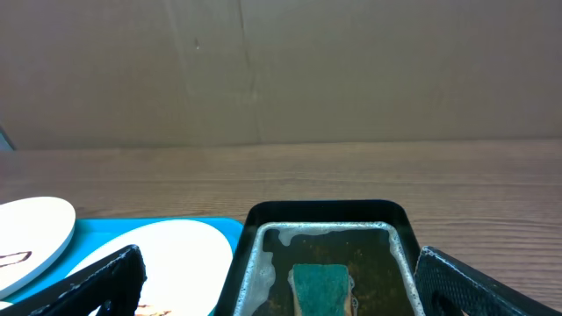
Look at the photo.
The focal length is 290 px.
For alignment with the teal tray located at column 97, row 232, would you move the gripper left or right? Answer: Left.
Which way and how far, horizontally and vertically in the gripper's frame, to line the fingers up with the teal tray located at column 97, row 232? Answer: Left by 0.263 m / down by 0.197 m.
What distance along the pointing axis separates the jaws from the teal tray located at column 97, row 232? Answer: 0.252 m.
